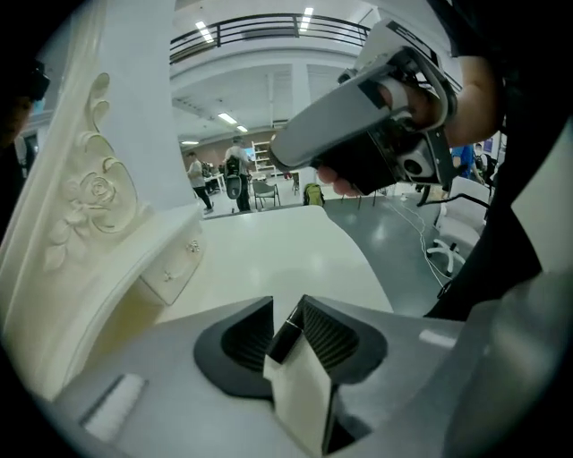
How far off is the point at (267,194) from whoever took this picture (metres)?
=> ~2.65 m.
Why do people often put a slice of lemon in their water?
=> To add a fresh flavour
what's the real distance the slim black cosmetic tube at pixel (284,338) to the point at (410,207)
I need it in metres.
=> ~3.19 m.
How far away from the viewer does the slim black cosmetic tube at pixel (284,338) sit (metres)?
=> ~0.10 m.
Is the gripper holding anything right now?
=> Yes, it seems to be holding a slim item with a black end and a pale, flat-looking part between its black ridged fingers.
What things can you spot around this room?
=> I can see a cream table with carved floral trim and a small drawer, a handheld grey device, chairs, a yellow-green bag, shelves, a railing and several people.
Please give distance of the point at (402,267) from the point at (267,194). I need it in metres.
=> ~2.47 m.
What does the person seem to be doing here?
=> Someone seems to be using handheld grippers to handle a small slim item at a cream dressing table.
